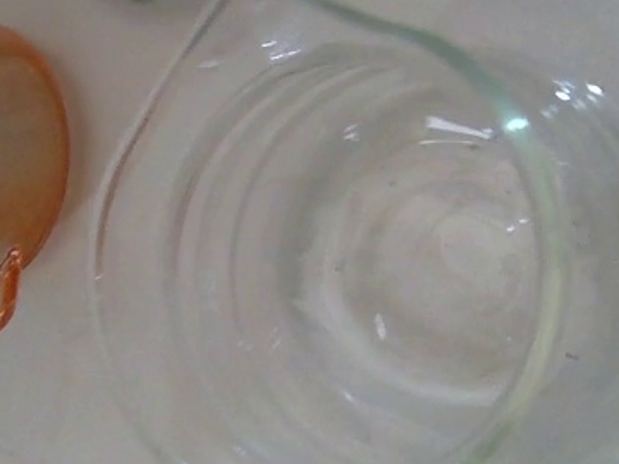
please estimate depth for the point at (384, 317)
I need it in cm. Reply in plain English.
About 19.3 centimeters.

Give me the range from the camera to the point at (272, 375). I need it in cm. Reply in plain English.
It's about 20.8 centimeters away.

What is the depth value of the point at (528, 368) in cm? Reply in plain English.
Maybe 17.5 centimeters.

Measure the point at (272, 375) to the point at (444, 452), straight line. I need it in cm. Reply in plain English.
5.6 centimeters or so.

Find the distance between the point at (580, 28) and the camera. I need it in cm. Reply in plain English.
Looks like 17.6 centimeters.

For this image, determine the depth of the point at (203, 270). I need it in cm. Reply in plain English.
22.1 centimeters.

